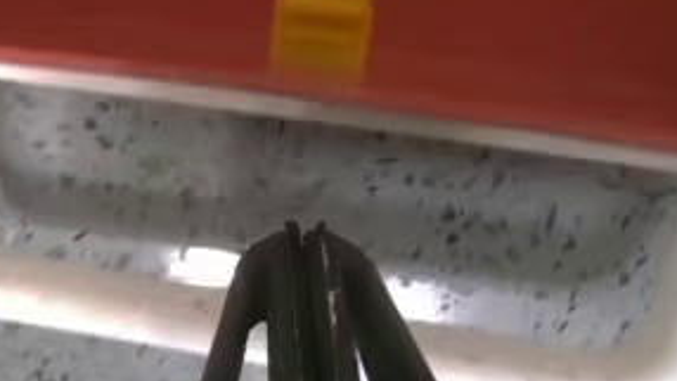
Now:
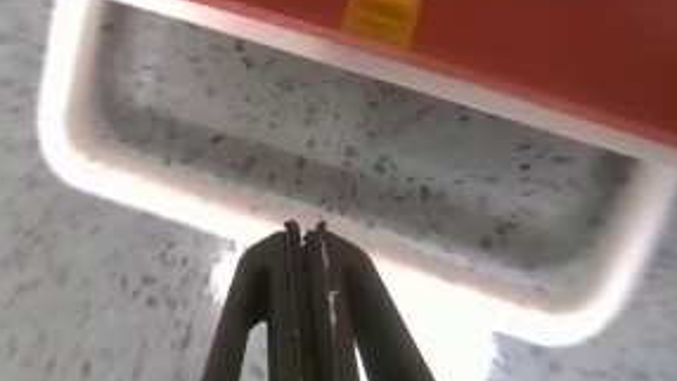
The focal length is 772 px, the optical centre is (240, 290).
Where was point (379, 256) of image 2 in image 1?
hidden
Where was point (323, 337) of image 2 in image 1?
on the gripper
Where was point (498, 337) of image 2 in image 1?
out of view
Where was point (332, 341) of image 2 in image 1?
on the gripper
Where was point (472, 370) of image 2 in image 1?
out of view
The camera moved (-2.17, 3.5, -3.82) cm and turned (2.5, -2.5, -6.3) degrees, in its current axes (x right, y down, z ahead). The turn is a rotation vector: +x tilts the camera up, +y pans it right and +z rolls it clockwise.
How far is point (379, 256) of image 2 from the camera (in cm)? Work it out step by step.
In image 1: hidden, so can't triangulate
Depth ≈ 21.4 cm
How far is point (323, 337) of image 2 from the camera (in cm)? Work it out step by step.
In image 1: it moves with the camera, so can't triangulate
Depth ≈ 9.7 cm
